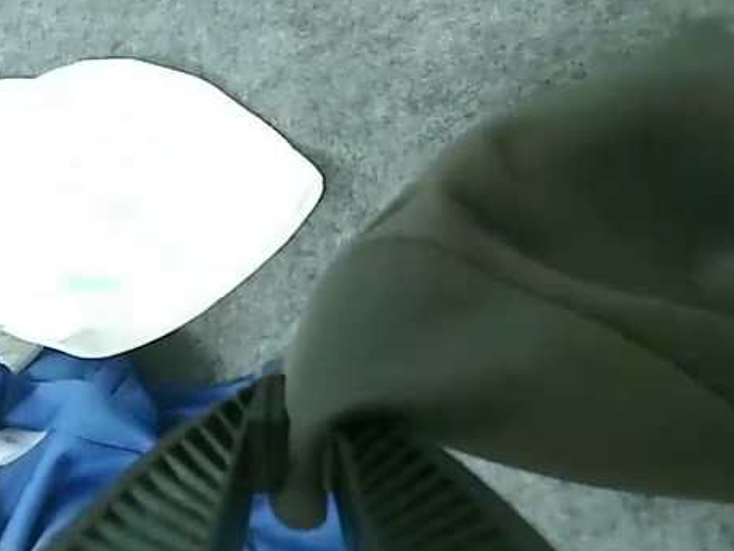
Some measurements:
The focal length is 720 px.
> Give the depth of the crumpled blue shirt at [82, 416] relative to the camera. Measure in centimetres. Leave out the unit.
20
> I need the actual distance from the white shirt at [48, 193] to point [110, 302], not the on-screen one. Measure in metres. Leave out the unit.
0.04
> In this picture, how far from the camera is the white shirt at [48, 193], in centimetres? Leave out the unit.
23
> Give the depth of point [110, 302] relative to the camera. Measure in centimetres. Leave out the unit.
22
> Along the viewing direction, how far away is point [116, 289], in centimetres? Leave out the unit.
22
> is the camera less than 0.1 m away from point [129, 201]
no
